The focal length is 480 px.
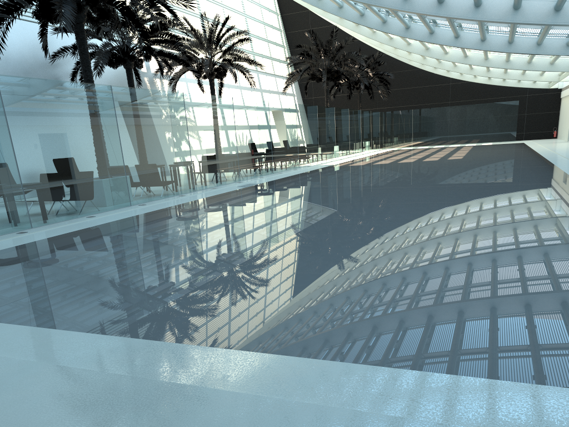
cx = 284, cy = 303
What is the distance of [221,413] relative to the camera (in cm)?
245

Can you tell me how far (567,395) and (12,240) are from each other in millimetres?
8370

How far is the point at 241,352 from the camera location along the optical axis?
324 centimetres

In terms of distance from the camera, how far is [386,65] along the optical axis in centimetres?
3644

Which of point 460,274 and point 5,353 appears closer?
point 5,353

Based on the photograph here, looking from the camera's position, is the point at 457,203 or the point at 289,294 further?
the point at 457,203

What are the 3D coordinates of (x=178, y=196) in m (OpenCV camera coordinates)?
(-2.84, -2.87, 13.00)

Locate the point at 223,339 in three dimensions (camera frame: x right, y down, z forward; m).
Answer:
(-0.44, 0.26, 3.47)

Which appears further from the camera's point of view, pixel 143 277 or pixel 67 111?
pixel 67 111

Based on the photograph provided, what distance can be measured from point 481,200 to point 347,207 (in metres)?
2.45

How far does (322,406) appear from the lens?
244cm

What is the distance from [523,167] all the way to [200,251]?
12615mm

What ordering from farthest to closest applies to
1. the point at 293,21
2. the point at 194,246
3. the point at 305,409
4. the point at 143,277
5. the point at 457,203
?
the point at 293,21 > the point at 457,203 > the point at 194,246 > the point at 143,277 > the point at 305,409

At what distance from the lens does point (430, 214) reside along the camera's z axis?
7.88 meters

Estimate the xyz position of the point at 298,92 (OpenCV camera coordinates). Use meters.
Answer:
(1.10, -17.05, 39.05)

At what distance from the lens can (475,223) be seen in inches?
273

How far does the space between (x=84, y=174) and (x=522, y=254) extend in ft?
28.5

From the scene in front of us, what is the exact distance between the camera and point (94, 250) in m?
6.93

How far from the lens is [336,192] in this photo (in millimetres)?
11911

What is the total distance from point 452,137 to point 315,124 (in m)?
16.6

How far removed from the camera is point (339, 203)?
9.94 meters

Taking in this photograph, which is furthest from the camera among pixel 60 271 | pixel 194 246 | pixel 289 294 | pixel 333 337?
pixel 194 246

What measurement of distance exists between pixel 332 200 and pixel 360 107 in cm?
2783
